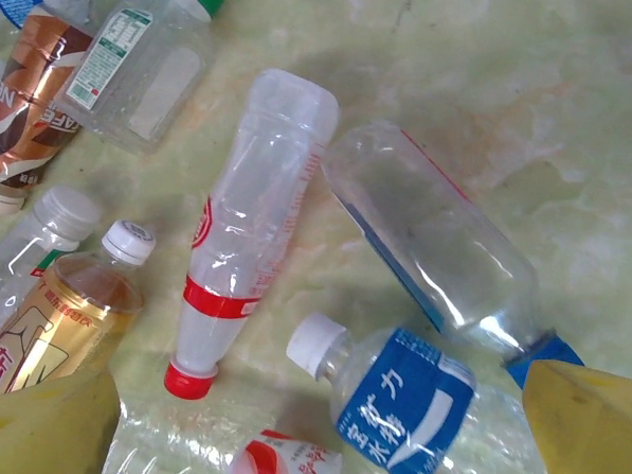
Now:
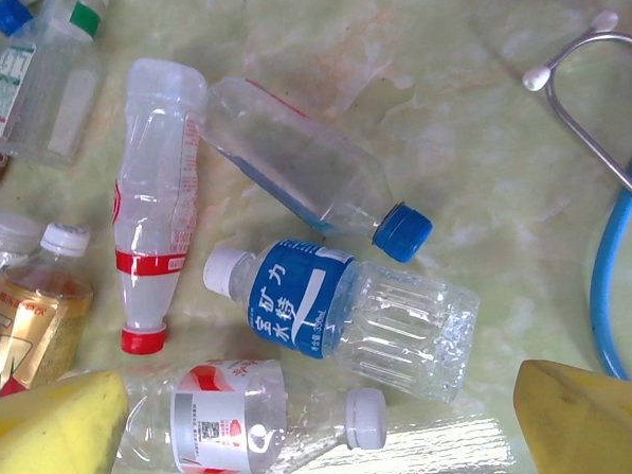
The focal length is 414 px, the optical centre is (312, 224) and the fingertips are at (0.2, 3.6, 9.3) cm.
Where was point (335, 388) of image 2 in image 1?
out of view
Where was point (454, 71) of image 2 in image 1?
out of view
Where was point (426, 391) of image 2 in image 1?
out of view
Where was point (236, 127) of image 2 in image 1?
[365, 175]
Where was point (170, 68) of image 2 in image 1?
[309, 89]
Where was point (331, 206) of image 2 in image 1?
[473, 316]
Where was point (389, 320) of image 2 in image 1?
out of view
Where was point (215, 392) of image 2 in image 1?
out of view
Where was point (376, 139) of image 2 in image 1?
[521, 232]
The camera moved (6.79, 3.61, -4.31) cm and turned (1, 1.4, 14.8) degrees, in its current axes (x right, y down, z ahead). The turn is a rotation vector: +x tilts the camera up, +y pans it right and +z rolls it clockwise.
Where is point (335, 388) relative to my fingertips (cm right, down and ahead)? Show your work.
Match in image 1: out of view, so can't triangulate
Estimated depth: about 27.2 cm
Right of the camera = (x - centre x) * depth / focal length = (335 - 312) * 27.2 / 414 = 1.5 cm
Down from the camera = (y - centre y) * depth / focal length = (388 - 224) * 27.2 / 414 = 10.8 cm
From the fingertips = (right, down, depth) - fingertips = (1.5, 10.8, 27.2) - (0.2, 3.6, 9.3) = (1.3, 7.2, 17.9) cm
Is that point where the fingertips would close? no
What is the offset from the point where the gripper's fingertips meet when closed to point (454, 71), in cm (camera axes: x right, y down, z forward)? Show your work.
Match in image 1: out of view, so can't triangulate
Estimated depth: about 26.9 cm
Right of the camera: about 9.4 cm
Down from the camera: about -10.0 cm
From the fingertips = (right, down, depth) - fingertips = (9.4, -10.0, 26.9) - (0.2, 3.6, 9.3) = (9.2, -13.6, 17.6) cm
Is that point where the fingertips would close? no
